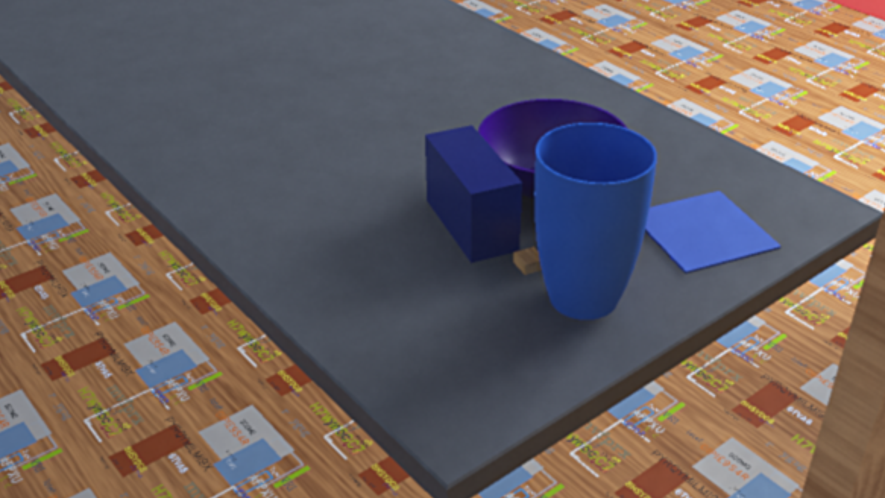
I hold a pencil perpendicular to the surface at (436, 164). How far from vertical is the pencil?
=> 89°
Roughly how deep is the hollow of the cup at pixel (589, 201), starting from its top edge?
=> 5.6 inches
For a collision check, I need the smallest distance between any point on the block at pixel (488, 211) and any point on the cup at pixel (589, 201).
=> 1.7 inches
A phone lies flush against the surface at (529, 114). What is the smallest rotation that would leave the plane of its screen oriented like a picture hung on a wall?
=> 19°
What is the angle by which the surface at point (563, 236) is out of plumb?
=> 3°
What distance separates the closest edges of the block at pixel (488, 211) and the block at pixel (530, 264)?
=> 0.5 inches
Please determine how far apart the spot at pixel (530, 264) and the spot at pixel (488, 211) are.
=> 2.5 inches
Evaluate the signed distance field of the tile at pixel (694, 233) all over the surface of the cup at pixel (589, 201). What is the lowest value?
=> 2.8 inches
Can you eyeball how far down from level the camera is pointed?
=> 36°
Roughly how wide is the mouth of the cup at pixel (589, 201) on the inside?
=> 3.7 inches
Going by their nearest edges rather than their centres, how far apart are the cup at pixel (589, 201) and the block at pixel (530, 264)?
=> 0.8 inches
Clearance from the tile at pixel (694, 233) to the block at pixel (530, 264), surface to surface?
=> 4.6 inches
